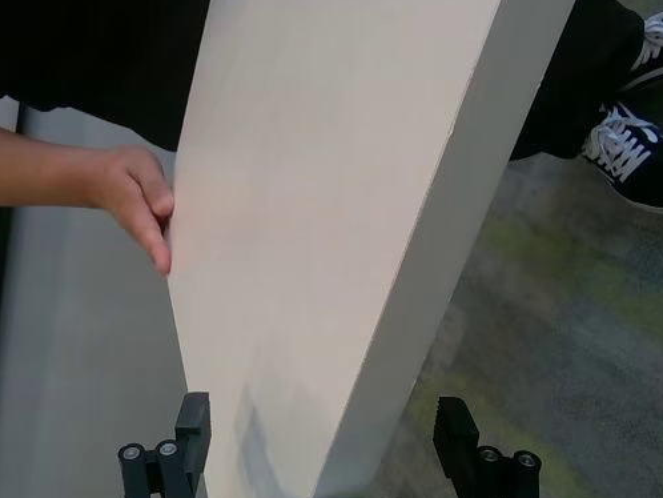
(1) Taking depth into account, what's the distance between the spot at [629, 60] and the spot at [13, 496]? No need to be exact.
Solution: about 171 centimeters
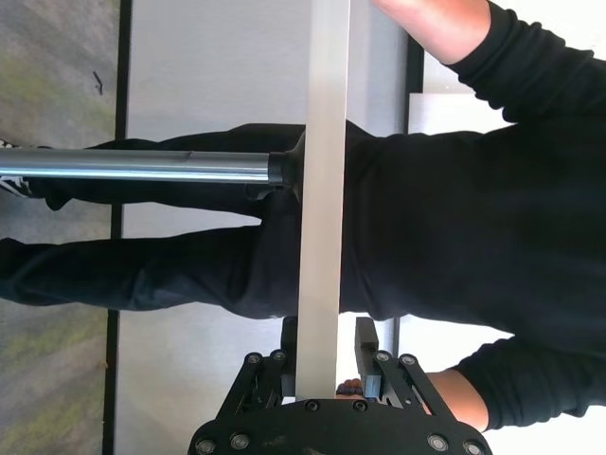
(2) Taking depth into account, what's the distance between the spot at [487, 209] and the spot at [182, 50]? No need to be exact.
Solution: about 118 centimeters
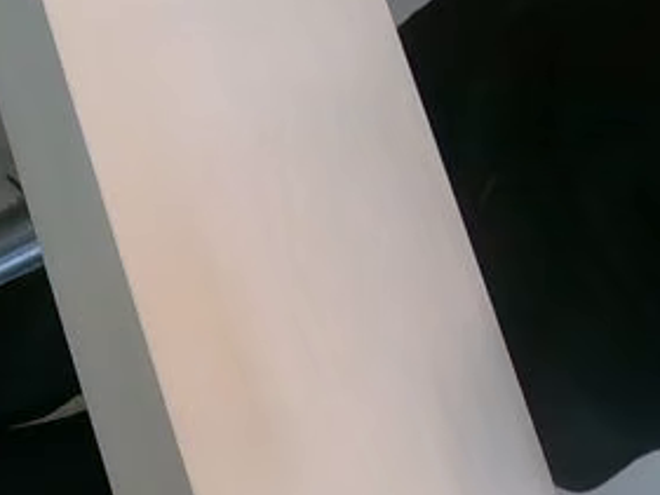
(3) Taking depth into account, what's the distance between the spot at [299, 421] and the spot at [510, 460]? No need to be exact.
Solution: about 24 centimeters
